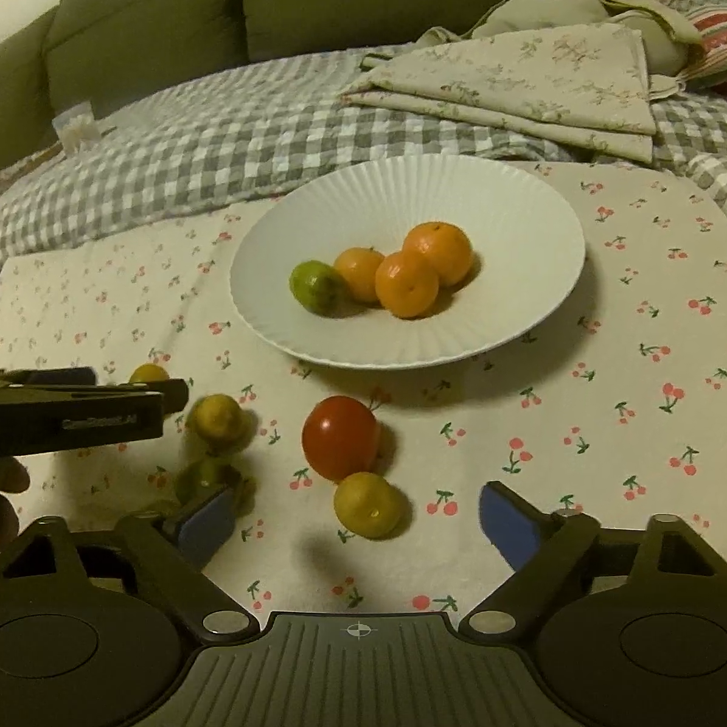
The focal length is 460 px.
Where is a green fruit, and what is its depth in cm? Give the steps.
Pixel: (317, 285)
Edges: (300, 304), (335, 269)
Apparent span = √((335 − 300)² + (304 − 269)²) = 49 px
Actual span ≈ 2.7 cm
Depth = focal length × actual span / apparent span = 460 × 2.7 / 49 = 25.3 cm
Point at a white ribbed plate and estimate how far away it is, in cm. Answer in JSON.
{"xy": [523, 230], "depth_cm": 25.9}
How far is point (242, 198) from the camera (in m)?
0.39
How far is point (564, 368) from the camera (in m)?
0.22
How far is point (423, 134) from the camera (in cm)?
35.5
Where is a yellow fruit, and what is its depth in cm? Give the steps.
Pixel: (367, 505)
Edges: (338, 486), (397, 524)
Apparent span = √((397 − 338)² + (524 − 486)²) = 70 px
Actual span ≈ 2.9 cm
Depth = focal length × actual span / apparent span = 460 × 2.9 / 70 = 19.1 cm
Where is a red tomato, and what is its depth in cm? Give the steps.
Pixel: (340, 431)
Edges: (303, 450), (378, 424)
Apparent span = √((378 − 303)² + (450 − 424)²) = 79 px
Actual span ≈ 3.4 cm
Depth = focal length × actual span / apparent span = 460 × 3.4 / 79 = 19.8 cm
